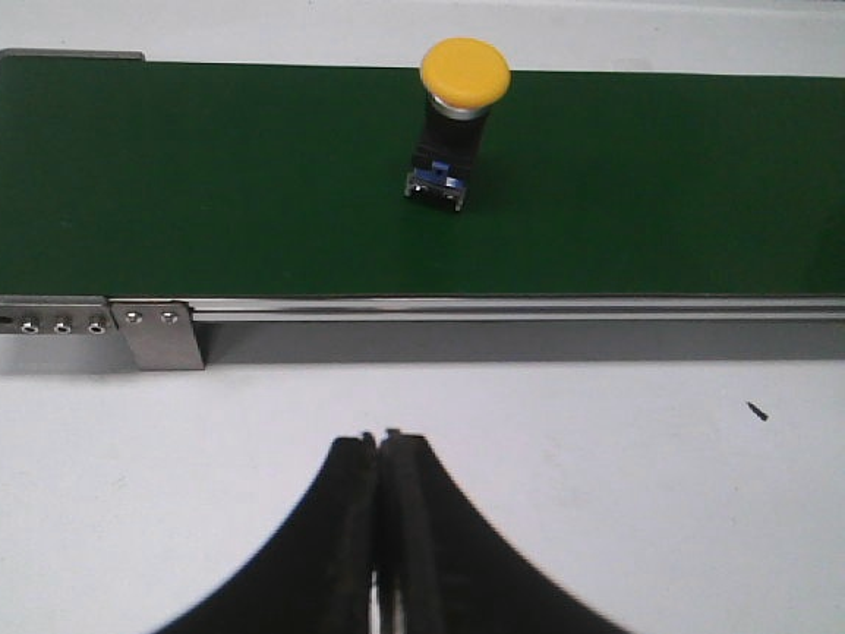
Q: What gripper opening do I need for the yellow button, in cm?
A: Approx. 3.7 cm.
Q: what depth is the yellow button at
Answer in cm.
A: Approx. 30.5 cm.
